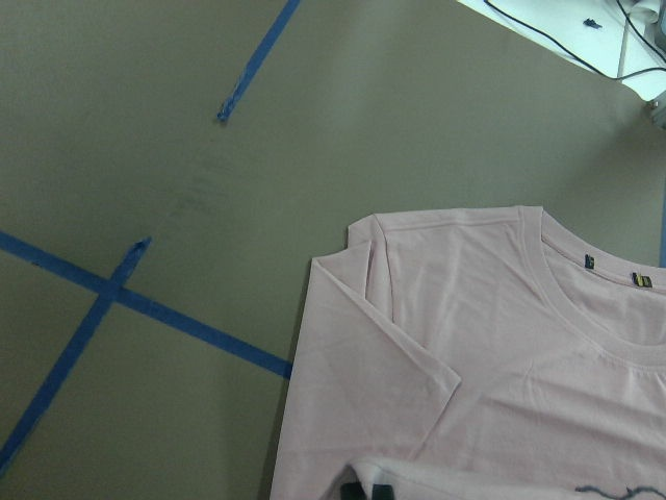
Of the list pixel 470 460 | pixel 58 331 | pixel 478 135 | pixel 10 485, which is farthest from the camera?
pixel 478 135

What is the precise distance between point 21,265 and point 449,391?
29.0 cm

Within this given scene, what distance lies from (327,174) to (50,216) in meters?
0.19

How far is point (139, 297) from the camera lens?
31.0cm

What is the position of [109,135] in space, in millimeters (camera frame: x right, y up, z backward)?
(-159, 83, -345)

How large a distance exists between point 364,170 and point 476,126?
12.3cm

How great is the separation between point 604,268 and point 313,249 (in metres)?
0.25

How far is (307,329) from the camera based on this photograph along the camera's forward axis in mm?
327

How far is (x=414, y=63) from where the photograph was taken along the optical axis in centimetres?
44.6

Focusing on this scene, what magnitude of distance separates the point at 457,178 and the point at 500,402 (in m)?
0.18

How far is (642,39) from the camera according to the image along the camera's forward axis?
28.66 inches

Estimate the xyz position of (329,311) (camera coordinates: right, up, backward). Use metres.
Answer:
(-0.003, -0.041, -0.335)

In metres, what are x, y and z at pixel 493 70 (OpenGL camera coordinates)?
(0.156, 0.177, -0.470)

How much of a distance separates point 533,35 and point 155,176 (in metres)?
0.58

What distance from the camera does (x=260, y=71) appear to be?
0.40 m

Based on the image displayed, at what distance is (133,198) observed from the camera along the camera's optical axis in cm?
33.3

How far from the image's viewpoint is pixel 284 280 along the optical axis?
33.9 centimetres

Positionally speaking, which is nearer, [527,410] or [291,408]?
[291,408]

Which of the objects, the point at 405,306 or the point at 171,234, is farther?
the point at 405,306

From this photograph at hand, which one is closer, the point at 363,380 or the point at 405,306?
the point at 363,380

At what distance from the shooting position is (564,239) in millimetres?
414

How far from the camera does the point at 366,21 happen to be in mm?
450

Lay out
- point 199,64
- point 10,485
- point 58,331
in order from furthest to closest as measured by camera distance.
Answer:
point 199,64 > point 58,331 > point 10,485
